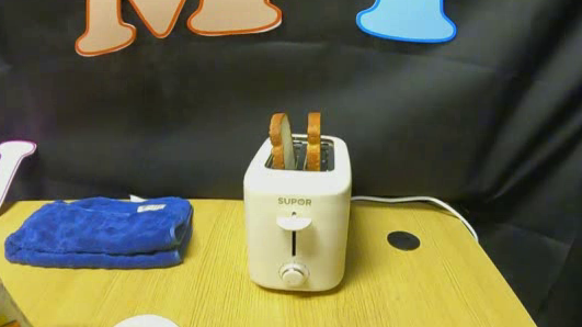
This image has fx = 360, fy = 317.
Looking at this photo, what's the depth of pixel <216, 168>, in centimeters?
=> The depth is 68.4 cm.
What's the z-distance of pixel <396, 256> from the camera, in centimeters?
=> Estimated at 50.9 cm.
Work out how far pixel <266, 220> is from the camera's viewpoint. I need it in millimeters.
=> Maybe 398 mm.
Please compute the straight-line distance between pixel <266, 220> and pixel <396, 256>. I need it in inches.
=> Straight line: 9.3 in.
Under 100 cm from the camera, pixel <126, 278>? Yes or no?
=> yes
